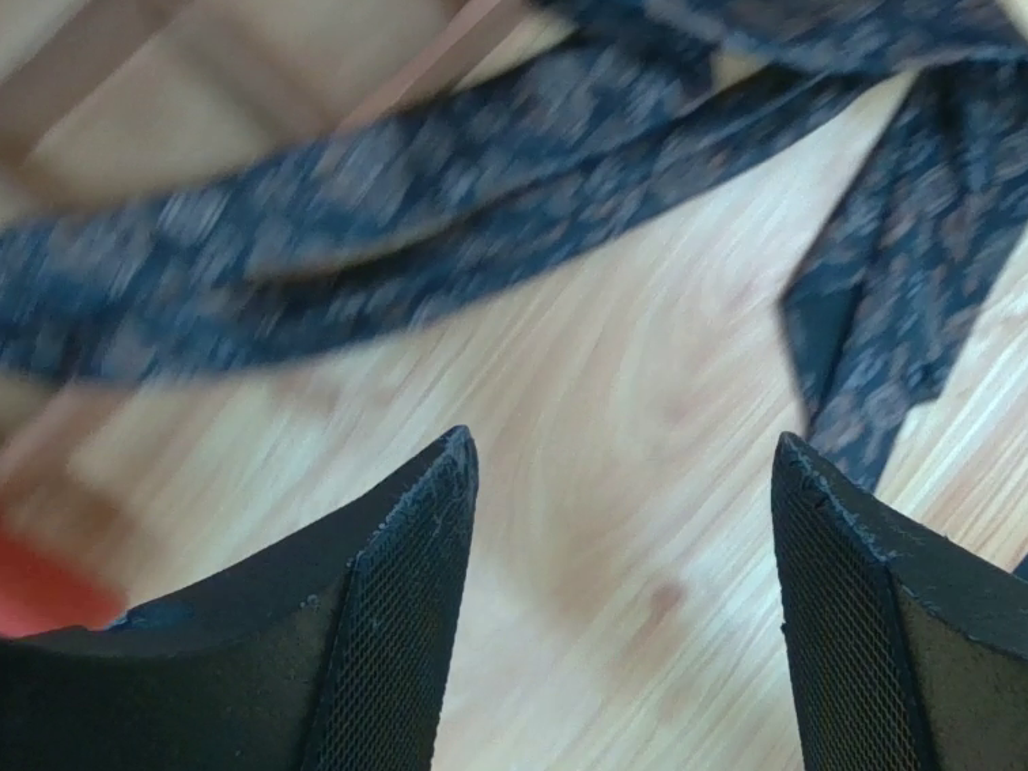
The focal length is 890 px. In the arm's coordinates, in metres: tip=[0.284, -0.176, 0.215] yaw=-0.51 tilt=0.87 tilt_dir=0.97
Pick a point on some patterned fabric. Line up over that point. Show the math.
Patterned fabric: at (249, 271)
Going straight down, the gripper lands at: (570, 385)
Gap right in the image ≈ -0.119 m
Gap up in the image ≈ 0.042 m
Image right, in the arm's axes = (cos(yaw), sin(yaw)) = (cos(-0.51), sin(-0.51)) = (0.873, -0.488)
Image up, in the arm's axes = (-sin(yaw), cos(yaw)) = (0.488, 0.873)
Move = gap right * image right + gap up * image up = -0.119 * (0.873, -0.488) + 0.042 * (0.488, 0.873) = (-0.083, 0.095) m
Target = tip + move = (0.284, -0.176) + (-0.083, 0.095) = (0.201, -0.081) m
Distance to move = sqrt((-0.083)^2 + 0.095^2) = 0.126 m
Lined up already (within 0.02 m)? 0.126 >= 0.02, so no
